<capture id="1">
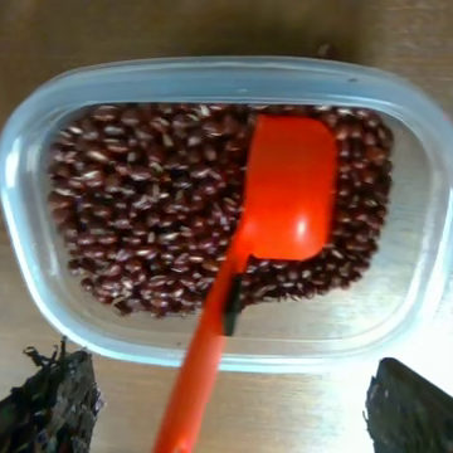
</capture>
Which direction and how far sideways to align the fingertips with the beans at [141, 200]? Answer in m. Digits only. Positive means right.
-0.038
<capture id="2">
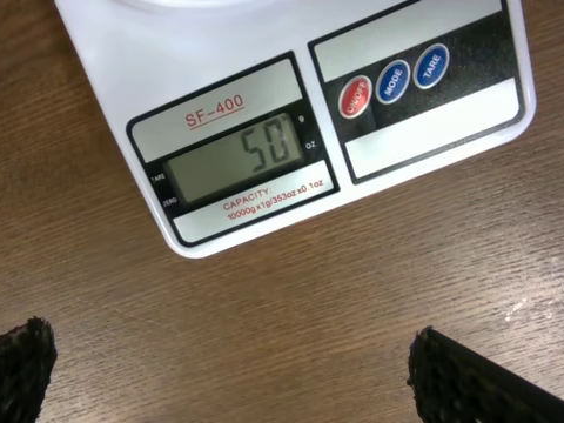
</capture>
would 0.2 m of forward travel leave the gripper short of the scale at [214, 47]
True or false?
false
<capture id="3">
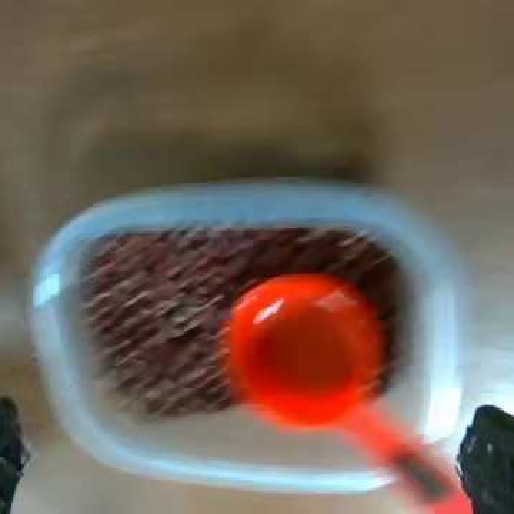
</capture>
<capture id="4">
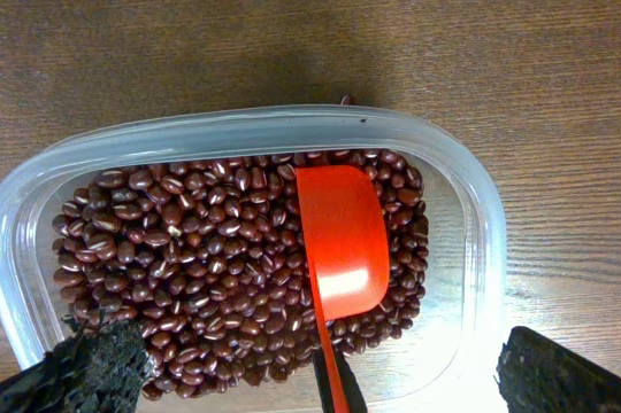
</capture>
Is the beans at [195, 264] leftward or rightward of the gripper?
left
